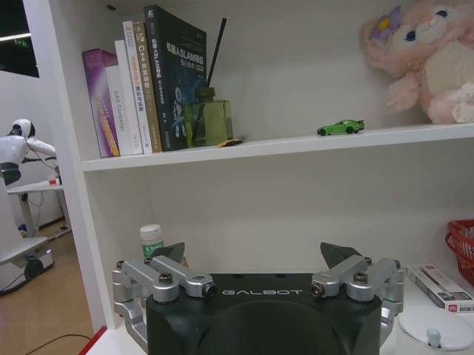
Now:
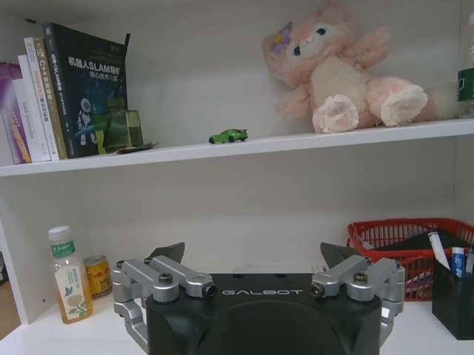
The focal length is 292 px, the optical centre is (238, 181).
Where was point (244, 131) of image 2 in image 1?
[361, 122]
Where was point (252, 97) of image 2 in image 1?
[345, 89]
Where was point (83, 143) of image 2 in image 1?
[177, 135]
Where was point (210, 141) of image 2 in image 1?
[319, 133]
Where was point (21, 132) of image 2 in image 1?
[111, 123]
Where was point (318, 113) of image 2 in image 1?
[445, 102]
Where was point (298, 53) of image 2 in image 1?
[412, 39]
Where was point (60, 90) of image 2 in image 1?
[159, 77]
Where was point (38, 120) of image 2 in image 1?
[132, 109]
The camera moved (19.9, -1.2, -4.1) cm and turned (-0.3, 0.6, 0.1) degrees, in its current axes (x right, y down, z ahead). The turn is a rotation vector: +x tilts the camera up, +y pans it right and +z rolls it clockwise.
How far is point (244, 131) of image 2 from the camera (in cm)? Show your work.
Same point in image 1: (361, 122)
Lens distortion: small
With the camera's turn undone = (361, 122) rotated by (0.3, -0.6, -0.1) degrees = (357, 120)
Shift in x = 357 − 244 = 113 px
Pixels from centre = 357 − 238 = 119 px
Depth = (focal length × move right − pixels from centre × move ahead) / shift = (292 × 19.9 − 119 × (-4.1)) / 113 = (5810.8 − (-487.9)) / 113 = 6298.7 / 113 = 55.7 cm
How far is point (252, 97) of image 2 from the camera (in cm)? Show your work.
Same point in image 1: (345, 89)
Lens distortion: small
With the camera's turn undone = (345, 89) rotated by (0.3, -0.6, -0.1) degrees = (342, 87)
Shift in x = 342 − 252 = 90 px
Pixels from centre = 342 − 238 = 104 px
Depth = (focal length × move right − pixels from centre × move ahead) / shift = (292 × 19.9 − 104 × (-4.1)) / 90 = (5810.8 − (-426.4)) / 90 = 6237.2 / 90 = 69.3 cm
